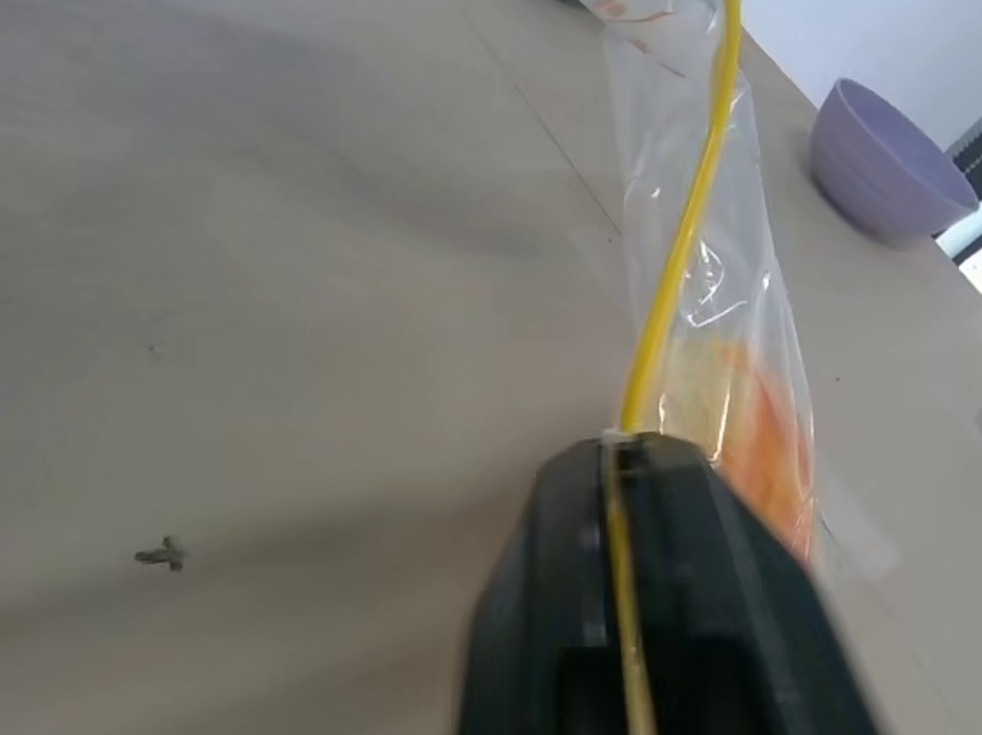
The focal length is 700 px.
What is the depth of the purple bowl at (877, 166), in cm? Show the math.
Real span ≈ 11.2 cm
Endpoints: (820, 109), (941, 230)
Span in pixels = sqrt((941 - 820)^2 + (230 - 109)^2) = 171 px
Depth = focal length * real span / span in pixels = 700 * 11.2 / 171 = 45.8 cm
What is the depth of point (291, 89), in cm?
21.8
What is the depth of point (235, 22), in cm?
22.0
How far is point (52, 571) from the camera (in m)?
0.114
